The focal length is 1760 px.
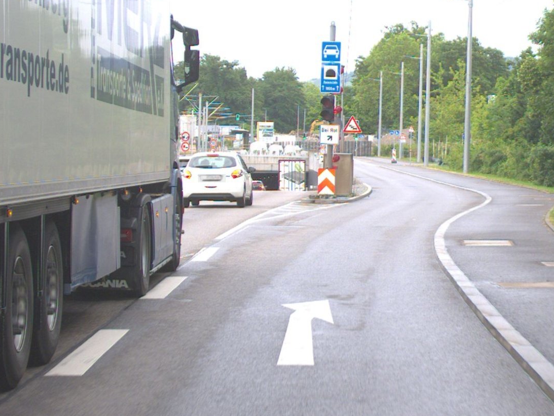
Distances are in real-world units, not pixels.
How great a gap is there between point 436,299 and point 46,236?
6.92m

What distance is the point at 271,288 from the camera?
18.8 meters

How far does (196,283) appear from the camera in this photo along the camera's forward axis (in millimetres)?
19664

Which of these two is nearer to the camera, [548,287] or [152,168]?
[152,168]

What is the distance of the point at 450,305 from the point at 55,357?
5.90m

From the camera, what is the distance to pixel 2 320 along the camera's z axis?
10.2m

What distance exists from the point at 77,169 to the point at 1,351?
7.82 ft

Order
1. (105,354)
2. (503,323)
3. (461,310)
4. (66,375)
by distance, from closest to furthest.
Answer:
(66,375)
(105,354)
(503,323)
(461,310)

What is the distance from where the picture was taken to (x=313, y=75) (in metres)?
52.2

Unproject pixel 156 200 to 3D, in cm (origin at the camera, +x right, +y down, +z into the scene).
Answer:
(-120, -7, 1761)

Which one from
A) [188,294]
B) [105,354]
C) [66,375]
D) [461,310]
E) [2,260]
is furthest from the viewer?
[188,294]

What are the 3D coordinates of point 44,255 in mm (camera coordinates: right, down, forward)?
(-1502, 306, 11470)

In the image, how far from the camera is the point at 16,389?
10.6 meters

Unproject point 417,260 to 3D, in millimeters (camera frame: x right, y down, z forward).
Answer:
(1876, 691, 23475)

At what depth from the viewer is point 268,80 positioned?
52.3m

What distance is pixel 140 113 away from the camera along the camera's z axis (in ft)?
51.3

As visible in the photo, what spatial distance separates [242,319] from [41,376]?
3.84m

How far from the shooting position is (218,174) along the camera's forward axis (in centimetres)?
4513

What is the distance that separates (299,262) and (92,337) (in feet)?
30.4

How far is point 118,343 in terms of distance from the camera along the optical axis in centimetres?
1357

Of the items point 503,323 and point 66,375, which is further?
point 503,323

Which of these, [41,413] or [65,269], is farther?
[65,269]

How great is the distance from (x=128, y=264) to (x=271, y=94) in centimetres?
3575
